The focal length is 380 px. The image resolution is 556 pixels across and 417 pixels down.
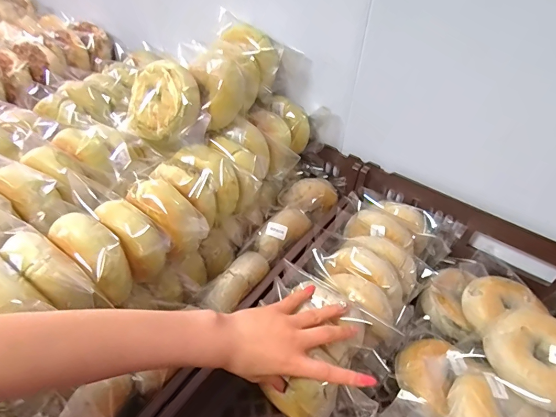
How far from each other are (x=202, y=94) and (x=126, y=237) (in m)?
0.209

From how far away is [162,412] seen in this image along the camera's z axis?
38.3 centimetres

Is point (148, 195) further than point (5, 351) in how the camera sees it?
Yes

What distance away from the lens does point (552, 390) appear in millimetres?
398

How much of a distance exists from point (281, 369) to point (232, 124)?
13.11 inches

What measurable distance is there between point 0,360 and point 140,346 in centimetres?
9.1

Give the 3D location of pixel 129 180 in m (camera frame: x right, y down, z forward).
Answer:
(-0.176, -0.033, 0.453)

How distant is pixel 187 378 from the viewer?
1.341 feet

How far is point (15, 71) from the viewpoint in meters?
0.655

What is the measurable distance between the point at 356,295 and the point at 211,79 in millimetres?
331

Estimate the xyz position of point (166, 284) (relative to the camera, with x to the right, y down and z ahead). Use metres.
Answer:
(-0.141, 0.096, 0.485)

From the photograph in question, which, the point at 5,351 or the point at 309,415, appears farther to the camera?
the point at 309,415

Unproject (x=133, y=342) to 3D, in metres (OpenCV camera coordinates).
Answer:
(-0.114, 0.106, 0.303)

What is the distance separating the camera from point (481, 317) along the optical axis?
0.495m

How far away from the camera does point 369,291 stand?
18.74 inches

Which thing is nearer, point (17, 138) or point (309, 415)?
point (309, 415)

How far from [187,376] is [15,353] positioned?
191mm

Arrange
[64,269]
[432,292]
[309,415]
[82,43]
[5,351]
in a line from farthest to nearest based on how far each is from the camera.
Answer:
[82,43] > [432,292] > [309,415] > [64,269] > [5,351]

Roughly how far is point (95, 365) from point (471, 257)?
51.1cm

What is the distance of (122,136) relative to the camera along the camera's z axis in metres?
0.512

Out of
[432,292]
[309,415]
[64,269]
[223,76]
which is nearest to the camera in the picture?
[64,269]

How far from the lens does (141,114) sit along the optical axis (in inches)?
20.19

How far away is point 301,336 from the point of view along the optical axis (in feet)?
1.285
